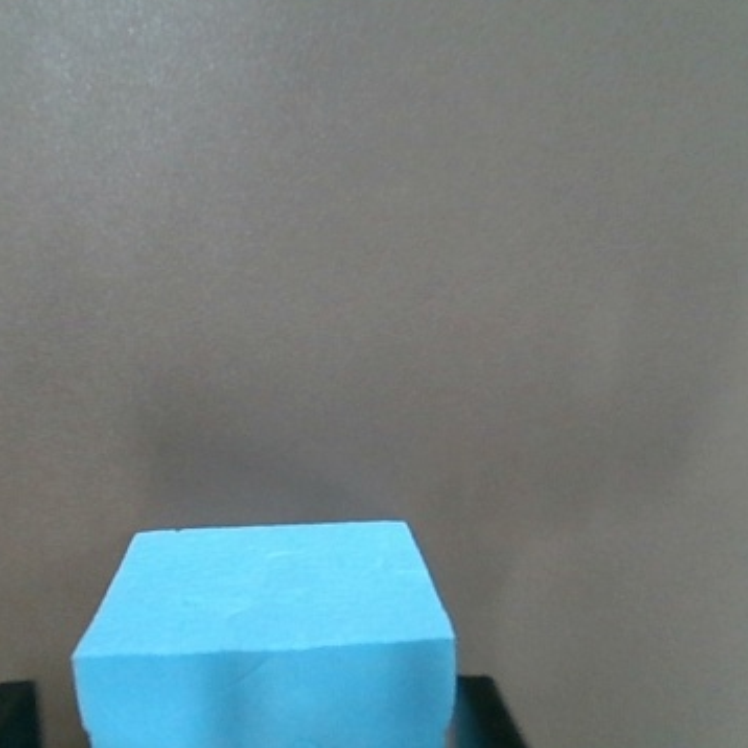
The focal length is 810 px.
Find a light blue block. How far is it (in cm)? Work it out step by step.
Pixel: (264, 669)
Edges: (82, 713), (450, 713)
Size in pixels = 450 − 82 = 368 px
Actual size ≈ 5.4 cm
Distance = focal length × actual size ÷ size in pixels = 810 × 5.4 ÷ 368 = 11.9 cm
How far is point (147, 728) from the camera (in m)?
0.119
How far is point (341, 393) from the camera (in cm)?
17.6
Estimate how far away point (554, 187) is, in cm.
16.9
